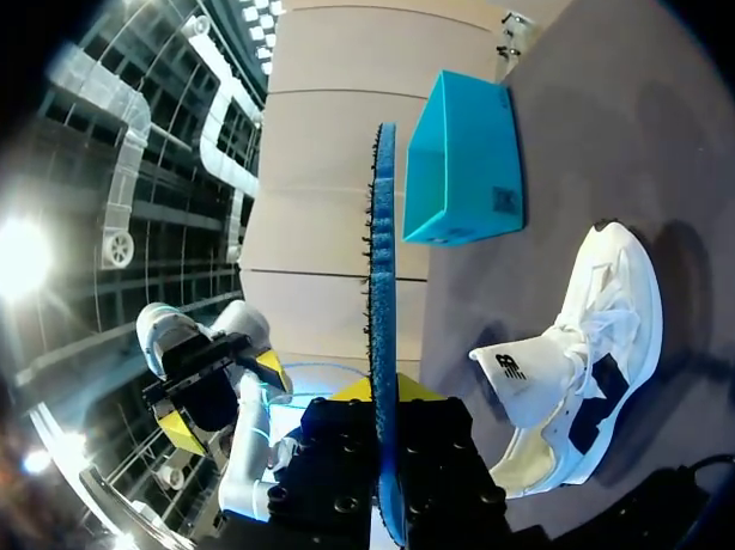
Tell me the distance between the shoe located at (585,360) and the point at (212,138). Write numbers in words.
Six hundred forty-one centimetres.
I'd like the distance from the camera to the shoe located at (585,360). Write numbers in words.
Twelve centimetres.
Measure how far the point at (183,386) and the point at (201,118) are from each other. Write numbers in words.
Six hundred twelve centimetres.
camera distance: the point at (463,169) less than the point at (177,321)? Reply YES or NO.
NO.
distance camera the point at (516,382)
Write numbers in words.
Thirteen centimetres.
What distance separates the point at (183,386) from the camera? Write numbers in words.
Eighteen centimetres.
The point at (212,138) or the point at (205,260), farther from camera?
The point at (205,260).
From where this photo was taken, how far away is the point at (201,118)? Write numbers in words.
Three hundred seventy-nine centimetres.
